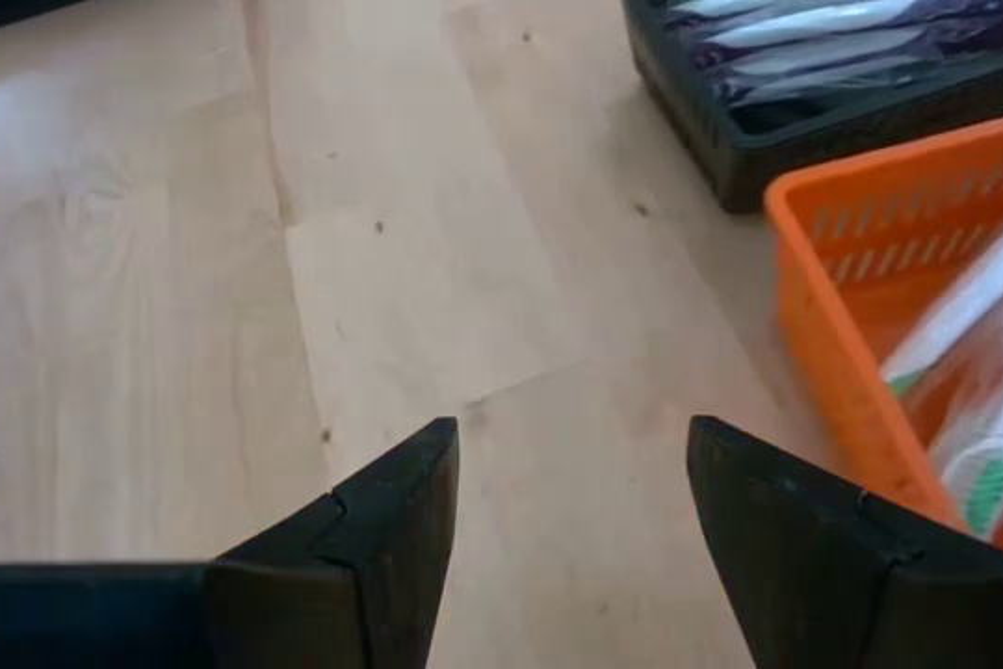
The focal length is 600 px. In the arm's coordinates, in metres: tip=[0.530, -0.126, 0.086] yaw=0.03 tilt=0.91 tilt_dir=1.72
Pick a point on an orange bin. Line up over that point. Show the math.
Orange bin: at (920, 354)
Where the gripper would land: (589, 535)
Gap right in the image: about 0.089 m
Gap up in the image: about 0.034 m
Image right, in the arm's axes = (cos(yaw), sin(yaw)) = (cos(0.03), sin(0.03)) = (1.000, 0.030)
Image up, in the arm's axes = (-sin(yaw), cos(yaw)) = (-0.030, 1.000)
Move = gap right * image right + gap up * image up = 0.089 * (1.000, 0.030) + 0.034 * (-0.030, 1.000) = (0.088, 0.037) m
Goal = tip + move = (0.530, -0.126) + (0.088, 0.037) = (0.618, -0.089) m
Distance to move = sqrt(0.088^2 + 0.037^2) = 0.095 m
Lined up before the move (within 0.02 m)? 0.095 >= 0.02, so no
